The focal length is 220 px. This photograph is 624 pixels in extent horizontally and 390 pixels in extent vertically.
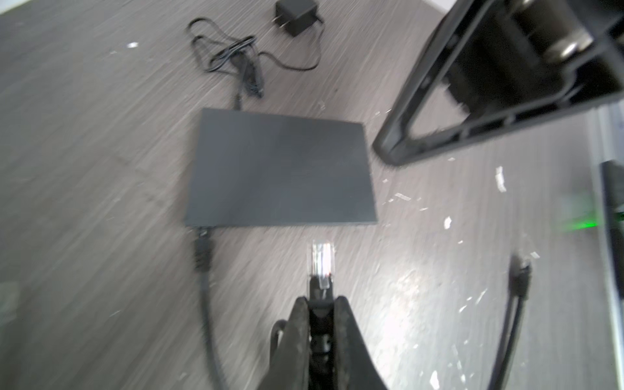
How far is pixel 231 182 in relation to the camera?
0.594 ft

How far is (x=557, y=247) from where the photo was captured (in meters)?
0.264

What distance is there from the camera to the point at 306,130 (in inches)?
8.47

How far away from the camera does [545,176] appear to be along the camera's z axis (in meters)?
0.304

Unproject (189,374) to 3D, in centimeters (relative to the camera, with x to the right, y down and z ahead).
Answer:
(-9.0, 12.3, 15.2)

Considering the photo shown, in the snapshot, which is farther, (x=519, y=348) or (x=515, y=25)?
(x=519, y=348)

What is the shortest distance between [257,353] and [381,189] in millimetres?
179

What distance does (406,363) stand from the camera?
185 mm

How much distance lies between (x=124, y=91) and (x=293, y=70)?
0.583ft

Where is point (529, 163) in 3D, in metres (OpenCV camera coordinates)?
(0.295, -0.029, 0.306)

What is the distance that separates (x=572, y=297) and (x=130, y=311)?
43.0 centimetres

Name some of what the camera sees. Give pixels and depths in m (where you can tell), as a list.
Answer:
- black cable (202, 249)
- clear plug (321, 258)
- switch (280, 169): 0.195 m

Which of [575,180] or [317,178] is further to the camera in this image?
[575,180]

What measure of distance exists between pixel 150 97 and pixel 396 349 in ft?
1.049

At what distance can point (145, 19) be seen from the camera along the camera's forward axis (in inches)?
9.89

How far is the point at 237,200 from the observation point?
177 millimetres

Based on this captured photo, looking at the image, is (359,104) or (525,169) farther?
(525,169)

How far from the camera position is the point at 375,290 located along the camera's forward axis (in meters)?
0.200
